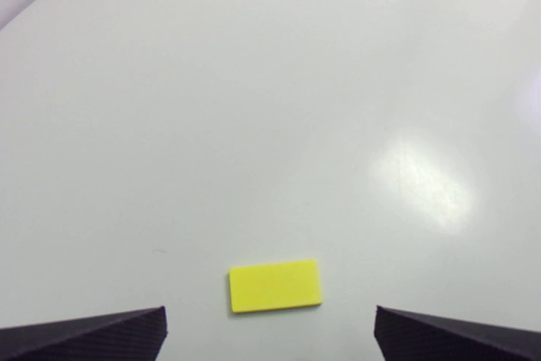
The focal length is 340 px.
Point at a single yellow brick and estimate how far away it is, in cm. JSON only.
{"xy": [275, 284], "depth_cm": 15.5}
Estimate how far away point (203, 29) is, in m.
0.219
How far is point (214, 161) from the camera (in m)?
0.181
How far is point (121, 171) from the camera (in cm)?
18.4
